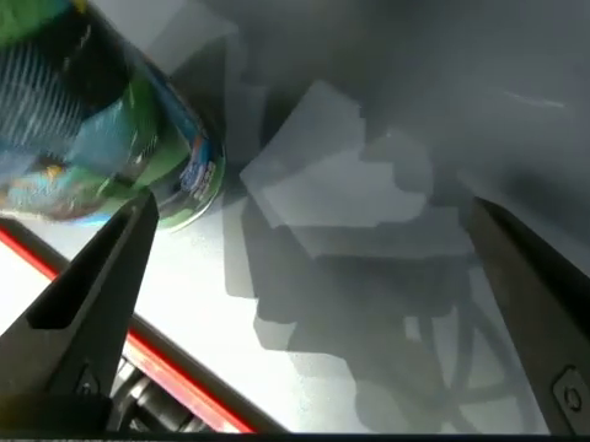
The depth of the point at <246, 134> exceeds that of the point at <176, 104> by 61 mm.
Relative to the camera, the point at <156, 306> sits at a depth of 196 mm.
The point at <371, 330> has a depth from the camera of 190 mm.
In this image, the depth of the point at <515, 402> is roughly 184 mm.
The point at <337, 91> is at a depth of 203 mm.
